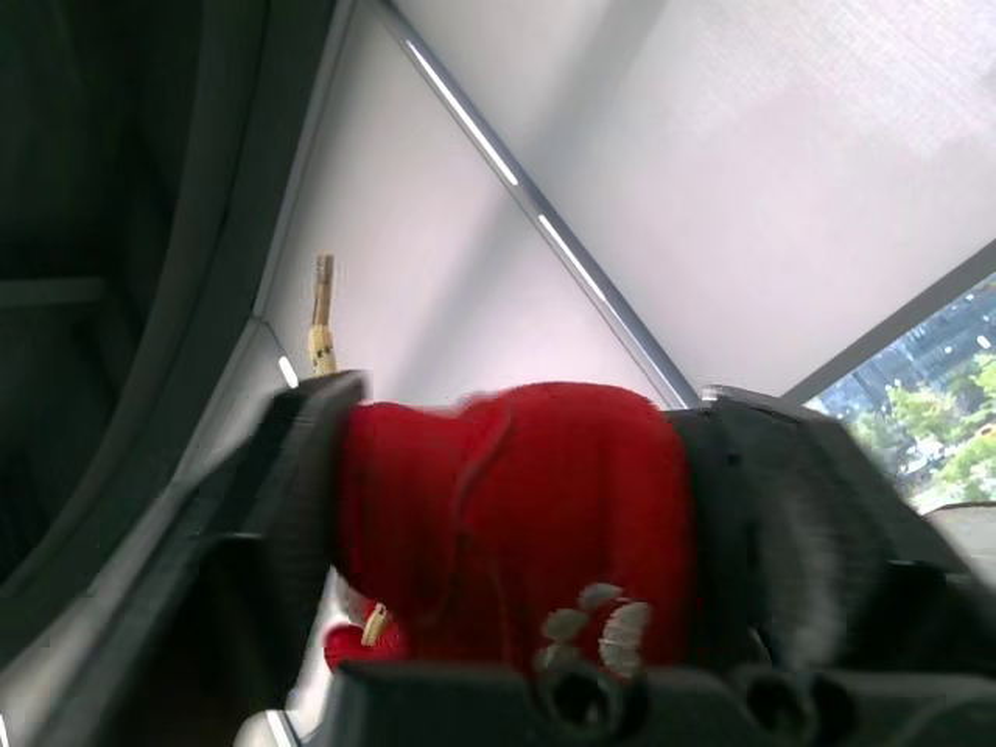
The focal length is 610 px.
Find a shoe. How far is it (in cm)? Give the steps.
Position in the image: (514, 512)
Endpoints: (337, 541), (691, 517)
Span in the image = sqrt((691 - 337)^2 + (541 - 517)^2) = 355 px
Actual span ≈ 4.9 cm
Distance = focal length * actual span / span in the image = 610 * 4.9 / 355 = 8.4 cm
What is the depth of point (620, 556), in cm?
8.1
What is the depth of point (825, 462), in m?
0.069
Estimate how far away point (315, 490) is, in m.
0.077
